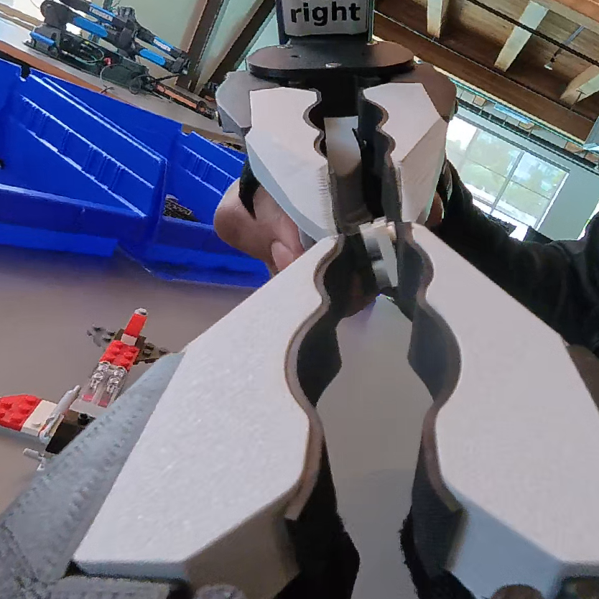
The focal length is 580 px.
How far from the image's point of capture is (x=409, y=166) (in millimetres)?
169

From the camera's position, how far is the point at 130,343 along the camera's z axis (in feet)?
1.153

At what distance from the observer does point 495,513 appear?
2.61 inches

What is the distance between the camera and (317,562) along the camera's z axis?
0.274m

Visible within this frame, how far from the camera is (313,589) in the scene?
258 millimetres

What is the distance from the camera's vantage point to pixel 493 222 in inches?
14.81

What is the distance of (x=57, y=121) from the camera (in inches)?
24.78
